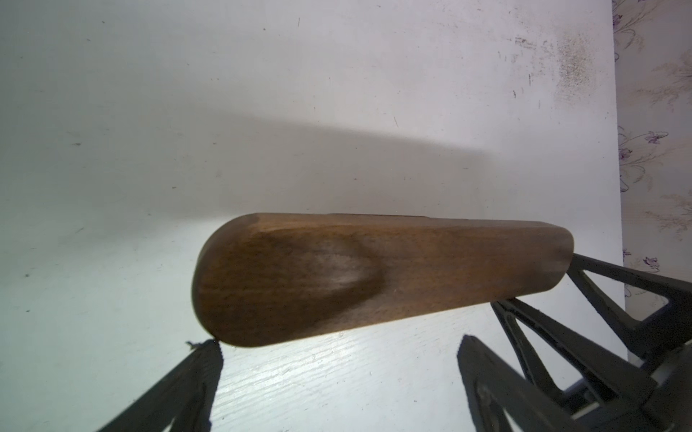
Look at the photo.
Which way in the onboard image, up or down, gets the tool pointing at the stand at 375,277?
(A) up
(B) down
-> A
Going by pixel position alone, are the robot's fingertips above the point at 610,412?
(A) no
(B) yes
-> B
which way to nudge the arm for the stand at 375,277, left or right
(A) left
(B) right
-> B
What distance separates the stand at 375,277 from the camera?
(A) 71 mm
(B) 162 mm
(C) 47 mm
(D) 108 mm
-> D
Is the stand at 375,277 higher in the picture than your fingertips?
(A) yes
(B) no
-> A
